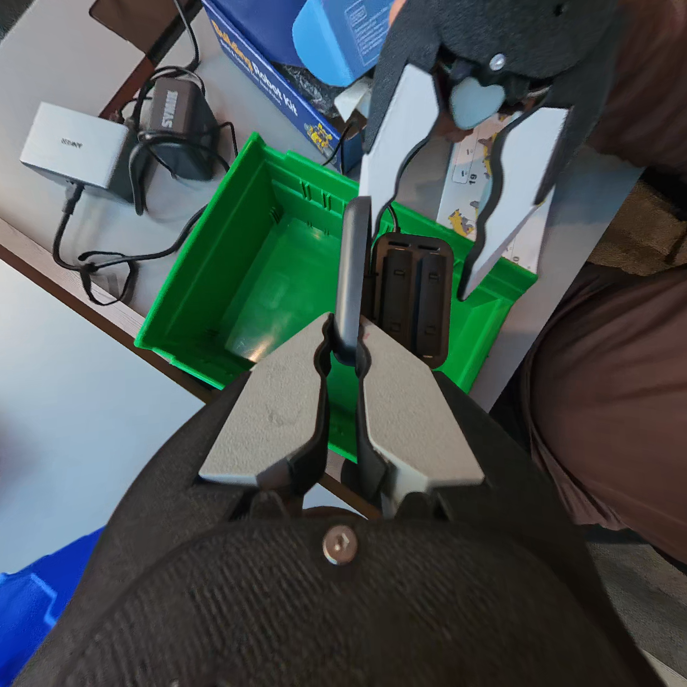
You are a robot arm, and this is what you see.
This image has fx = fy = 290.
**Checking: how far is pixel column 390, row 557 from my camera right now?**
The camera is 4.8 cm from pixel column 390, row 557.

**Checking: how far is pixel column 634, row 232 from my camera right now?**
The camera is 105.0 cm from pixel column 634, row 232.

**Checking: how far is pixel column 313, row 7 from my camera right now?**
The camera is 20.2 cm from pixel column 313, row 7.

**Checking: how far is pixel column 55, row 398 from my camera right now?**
The camera is 26.8 cm from pixel column 55, row 398.

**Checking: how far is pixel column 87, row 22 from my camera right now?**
The camera is 36.5 cm from pixel column 87, row 22.

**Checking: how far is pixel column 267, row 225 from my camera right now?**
The camera is 34.0 cm from pixel column 267, row 225.

